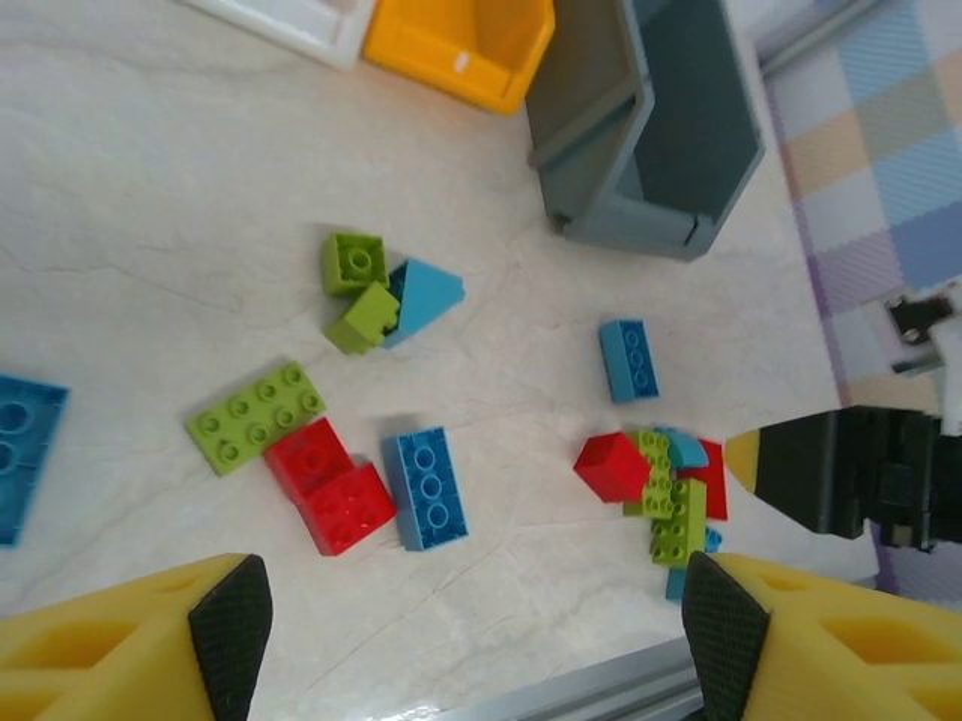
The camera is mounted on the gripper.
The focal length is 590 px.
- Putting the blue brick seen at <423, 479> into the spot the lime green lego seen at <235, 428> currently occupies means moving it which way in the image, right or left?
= left
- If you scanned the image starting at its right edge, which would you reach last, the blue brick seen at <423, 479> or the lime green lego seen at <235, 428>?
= the lime green lego
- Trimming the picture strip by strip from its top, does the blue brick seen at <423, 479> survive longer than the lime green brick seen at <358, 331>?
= yes
